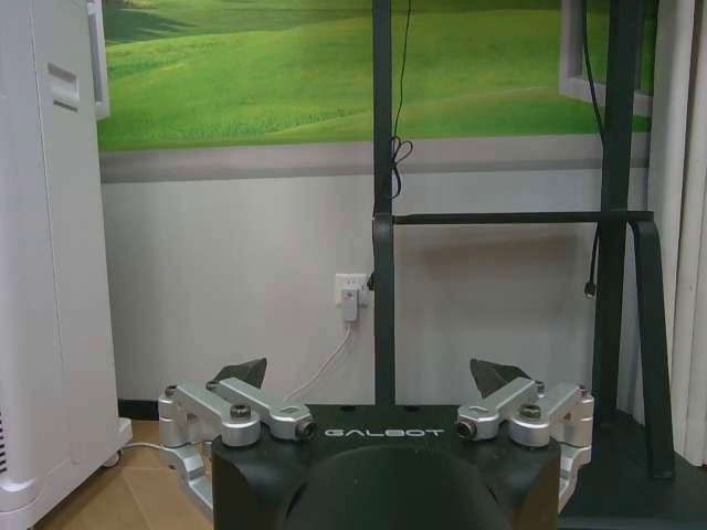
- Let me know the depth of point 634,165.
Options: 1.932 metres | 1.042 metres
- 1.042 metres
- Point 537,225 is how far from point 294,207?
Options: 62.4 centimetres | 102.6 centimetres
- 62.4 centimetres
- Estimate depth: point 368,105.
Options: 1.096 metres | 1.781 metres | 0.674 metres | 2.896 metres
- 1.096 metres
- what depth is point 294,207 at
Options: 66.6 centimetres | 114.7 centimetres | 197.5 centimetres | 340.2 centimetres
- 114.7 centimetres
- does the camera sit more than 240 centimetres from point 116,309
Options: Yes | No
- No
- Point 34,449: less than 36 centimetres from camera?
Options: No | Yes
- No
